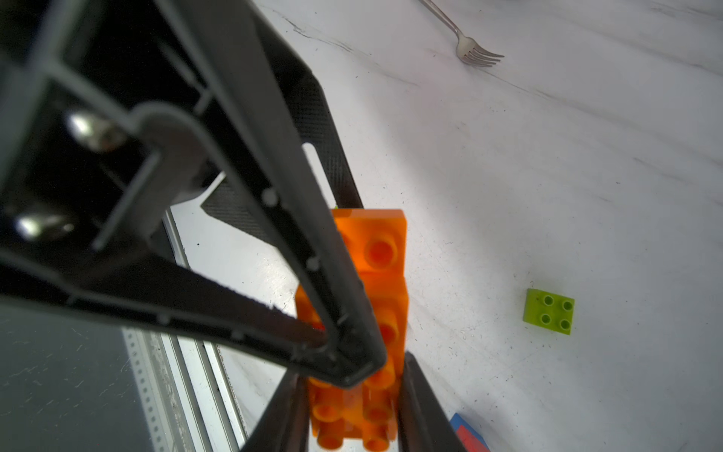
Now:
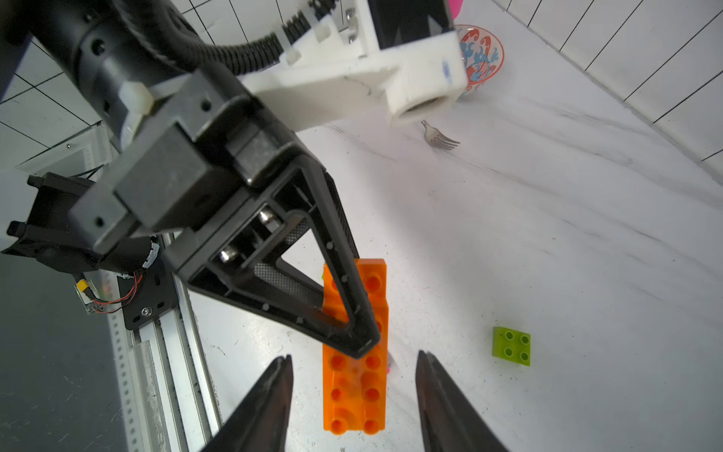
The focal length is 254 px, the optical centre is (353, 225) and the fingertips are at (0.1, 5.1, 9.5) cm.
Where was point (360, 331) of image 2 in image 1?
[350, 350]
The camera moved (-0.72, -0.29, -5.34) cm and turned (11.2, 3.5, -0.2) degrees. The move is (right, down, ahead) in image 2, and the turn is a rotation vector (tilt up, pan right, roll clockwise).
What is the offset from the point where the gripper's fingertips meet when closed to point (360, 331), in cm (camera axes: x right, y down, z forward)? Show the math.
In image 1: (350, 350)
Lens distortion: small
Without the rotation = (350, 350) rotated by (-11.2, -3.5, 0.2) degrees = (332, 420)
Shift in y = 420 - 331 = 89 px
Pixels from centre = 420 - 225 = 195 px
Depth = (focal length * move down - pixels from centre * move ahead) / shift = (254 * (-0.29) - 195 * (-5.34)) / 89 = (-73.66 - (-1041.3)) / 89 = 967.64 / 89 = 10.9 cm
Right of the camera: about 0.3 cm
Down from the camera: about 4.3 cm
From the fingertips = (right, down, depth) - fingertips = (0.3, 4.3, 10.9) - (0.1, 5.1, 9.5) = (0.2, -0.8, 1.4) cm
Between the fingers? no
